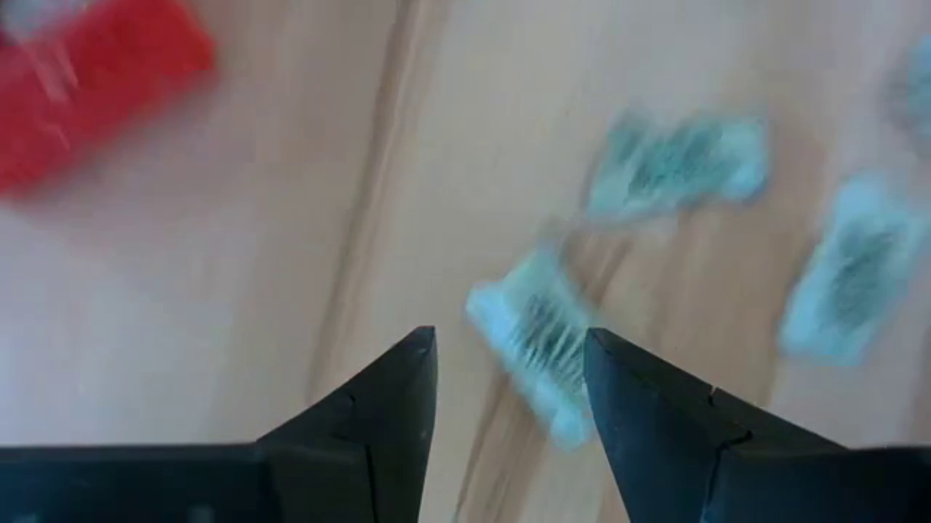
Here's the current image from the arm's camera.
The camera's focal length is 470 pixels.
Q: From where this photo was taken, how far away is the small packet near <861, 263>, in cm? A rough figure will do. Write numbers in words.
A: fifteen centimetres
Q: What is the length of the small packet near <861, 263> at its widest or tallest, whichever is longer, in cm? A rough figure will do. Write numbers in words.
A: six centimetres
Q: Can you estimate how wide the small packet near <861, 263> actually is, in cm? A rough figure will do. Write numbers in words.
A: three centimetres
Q: distance from the red basket near <105, 66> to the small packet near <861, 263>, in cm? A rough figure will do. Write numbers in words.
A: twenty-four centimetres
